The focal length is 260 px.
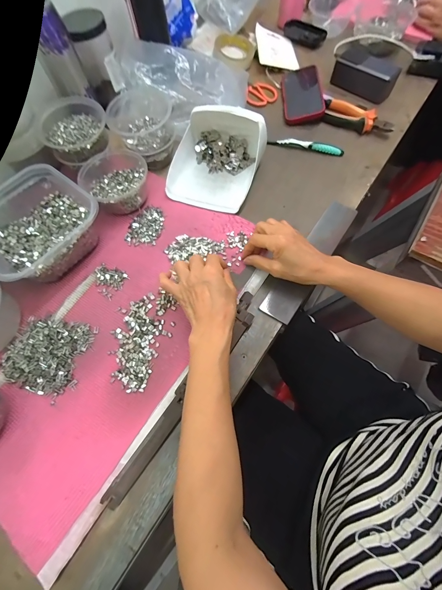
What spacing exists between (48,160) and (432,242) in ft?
2.357

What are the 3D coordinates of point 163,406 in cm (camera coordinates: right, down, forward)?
(-7.6, 14.7, 34.9)

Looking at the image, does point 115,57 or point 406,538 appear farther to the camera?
point 115,57

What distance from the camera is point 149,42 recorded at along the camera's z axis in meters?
0.539

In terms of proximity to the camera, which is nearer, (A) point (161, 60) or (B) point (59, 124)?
(B) point (59, 124)

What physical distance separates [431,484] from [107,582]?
34.8cm

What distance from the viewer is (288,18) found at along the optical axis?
70.4cm

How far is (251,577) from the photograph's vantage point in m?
0.205

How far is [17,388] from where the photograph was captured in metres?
0.366

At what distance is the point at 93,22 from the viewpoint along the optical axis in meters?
0.500

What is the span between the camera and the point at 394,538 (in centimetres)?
21.6

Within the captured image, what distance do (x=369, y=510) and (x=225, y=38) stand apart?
3.046 ft

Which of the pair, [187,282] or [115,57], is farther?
[115,57]

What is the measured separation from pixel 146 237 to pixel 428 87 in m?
0.711

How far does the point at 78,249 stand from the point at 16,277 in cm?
9.1

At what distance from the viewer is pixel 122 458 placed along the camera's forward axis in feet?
1.081

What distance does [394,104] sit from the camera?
1.865 feet

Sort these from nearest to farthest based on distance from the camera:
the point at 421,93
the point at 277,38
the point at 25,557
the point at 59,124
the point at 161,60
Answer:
1. the point at 25,557
2. the point at 59,124
3. the point at 161,60
4. the point at 421,93
5. the point at 277,38

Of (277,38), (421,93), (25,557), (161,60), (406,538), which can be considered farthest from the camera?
(277,38)

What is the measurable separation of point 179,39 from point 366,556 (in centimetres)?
94.3

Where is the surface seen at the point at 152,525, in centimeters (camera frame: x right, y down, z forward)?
(-8.0, 26.9, 31.0)

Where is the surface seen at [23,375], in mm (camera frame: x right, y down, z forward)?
(-272, 111, 365)

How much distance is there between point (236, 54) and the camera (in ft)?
2.123
